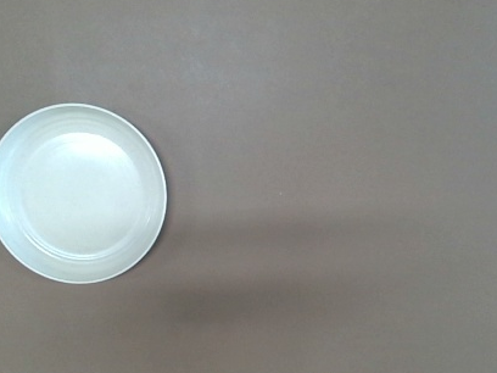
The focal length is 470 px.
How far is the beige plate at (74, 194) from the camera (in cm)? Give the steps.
True span ≈ 19.8 cm
Opposite edges: (76, 104), (76, 283)
Apparent span = 283 − 104 = 179 px
Depth = focal length × true span ÷ apparent span = 470 × 19.8 ÷ 179 = 52.0 cm
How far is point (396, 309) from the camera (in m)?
0.555
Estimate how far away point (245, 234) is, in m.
0.544
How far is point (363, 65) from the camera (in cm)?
51.1
